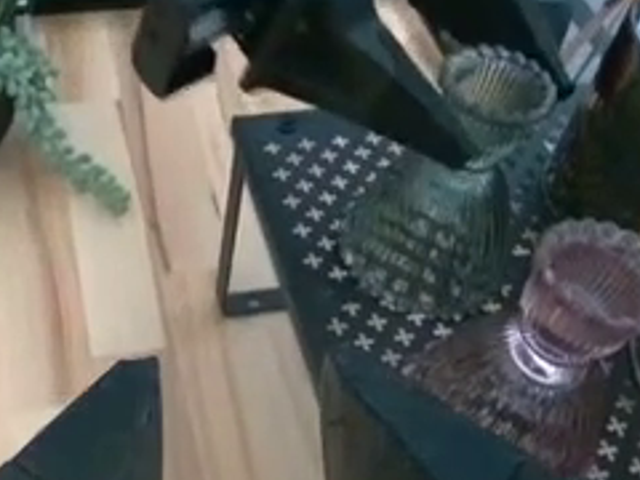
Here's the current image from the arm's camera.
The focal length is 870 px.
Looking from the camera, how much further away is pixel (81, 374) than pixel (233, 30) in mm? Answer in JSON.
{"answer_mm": 171}
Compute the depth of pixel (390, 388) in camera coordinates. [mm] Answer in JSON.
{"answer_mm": 95}
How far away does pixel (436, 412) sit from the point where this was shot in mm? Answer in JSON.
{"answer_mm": 89}
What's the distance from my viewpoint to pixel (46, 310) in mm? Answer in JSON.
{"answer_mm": 474}
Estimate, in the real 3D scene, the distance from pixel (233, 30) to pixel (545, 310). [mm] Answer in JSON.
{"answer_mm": 129}
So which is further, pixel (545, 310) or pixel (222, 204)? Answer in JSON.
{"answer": "pixel (222, 204)"}
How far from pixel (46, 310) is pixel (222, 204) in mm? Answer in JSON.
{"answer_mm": 134}
